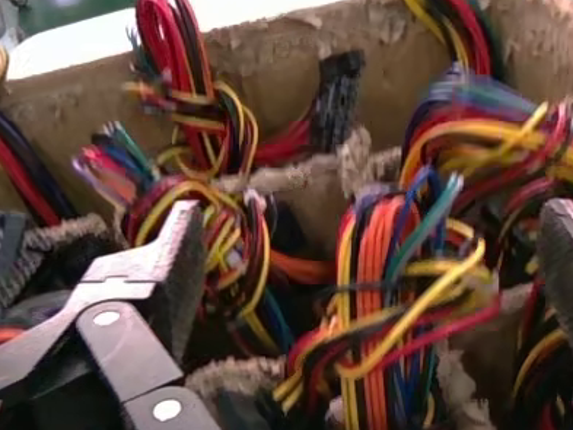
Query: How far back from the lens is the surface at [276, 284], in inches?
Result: 9.1 in
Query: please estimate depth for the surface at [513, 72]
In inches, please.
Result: 10.9 in
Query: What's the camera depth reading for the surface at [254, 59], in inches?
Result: 11.4 in
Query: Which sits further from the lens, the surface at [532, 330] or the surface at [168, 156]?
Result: The surface at [168, 156]
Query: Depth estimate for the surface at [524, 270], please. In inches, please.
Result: 8.3 in
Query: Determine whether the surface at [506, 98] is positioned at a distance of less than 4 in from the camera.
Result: No
